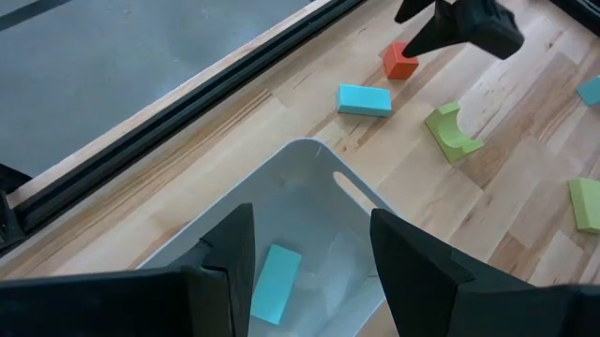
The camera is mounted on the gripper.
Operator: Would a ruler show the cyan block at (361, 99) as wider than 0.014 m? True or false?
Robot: true
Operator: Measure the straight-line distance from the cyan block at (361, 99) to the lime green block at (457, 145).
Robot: Straight line: 0.118 m.
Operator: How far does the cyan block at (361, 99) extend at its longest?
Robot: 0.064 m.
